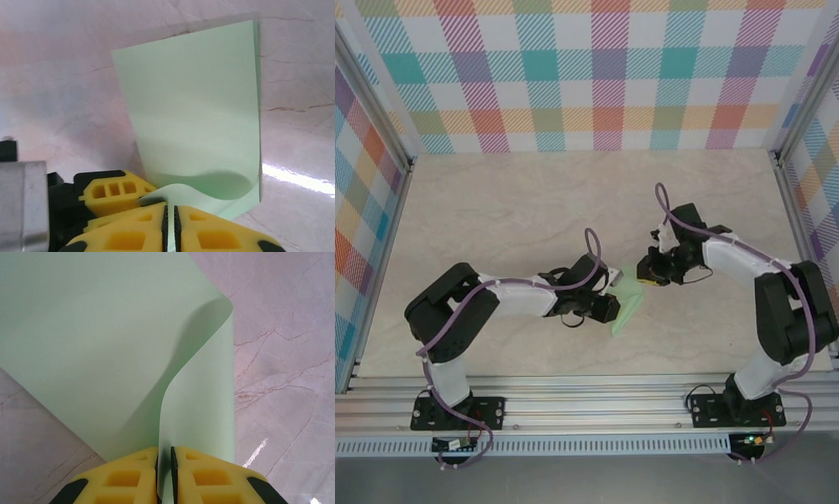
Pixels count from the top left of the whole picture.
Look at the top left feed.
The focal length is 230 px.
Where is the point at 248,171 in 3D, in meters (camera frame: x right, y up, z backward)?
(0.048, -0.027, -0.134)

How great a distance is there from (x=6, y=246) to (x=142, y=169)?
0.115 metres

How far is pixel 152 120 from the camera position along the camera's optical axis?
0.566ft

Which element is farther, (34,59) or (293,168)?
(34,59)

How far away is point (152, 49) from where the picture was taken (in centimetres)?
15.2

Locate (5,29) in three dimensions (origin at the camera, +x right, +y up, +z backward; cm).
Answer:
(-20.5, 12.1, -28.9)

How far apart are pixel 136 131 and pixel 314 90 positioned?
0.416 feet

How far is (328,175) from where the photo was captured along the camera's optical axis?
108 mm

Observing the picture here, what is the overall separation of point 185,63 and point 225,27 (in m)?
0.031

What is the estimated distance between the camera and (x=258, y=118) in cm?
12.1

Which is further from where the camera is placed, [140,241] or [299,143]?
[299,143]

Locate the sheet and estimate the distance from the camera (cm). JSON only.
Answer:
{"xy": [193, 112], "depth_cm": 14.6}

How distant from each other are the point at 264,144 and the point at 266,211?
1.68 inches

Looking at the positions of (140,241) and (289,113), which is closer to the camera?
(140,241)

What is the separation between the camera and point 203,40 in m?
0.127

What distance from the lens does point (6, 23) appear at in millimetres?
282

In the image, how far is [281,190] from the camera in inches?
4.93

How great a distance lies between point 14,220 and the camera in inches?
3.68
